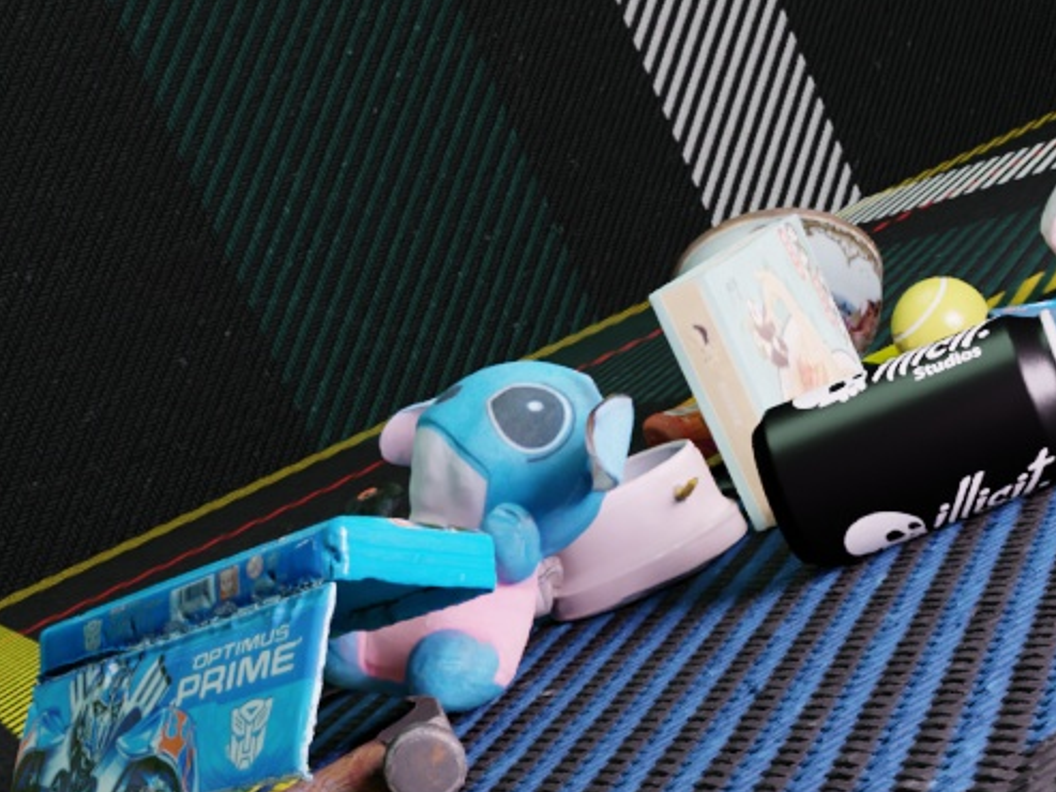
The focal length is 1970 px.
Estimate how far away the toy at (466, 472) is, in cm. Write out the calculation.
Edge pixels: (535, 361), (446, 712)
Real span: about 17.7 cm
Span in the image = sqrt((535 - 446)^2 + (712 - 361)^2) = 362 px
Distance = focal length * real span / span in the image = 1970 * 17.7 / 362 = 96.3 cm
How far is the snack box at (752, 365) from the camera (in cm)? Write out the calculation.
Edge pixels: (666, 282), (774, 524)
Real span: about 15.3 cm
Span in the image = sqrt((774 - 666)^2 + (524 - 282)^2) = 265 px
Distance = focal length * real span / span in the image = 1970 * 15.3 / 265 = 113.7 cm
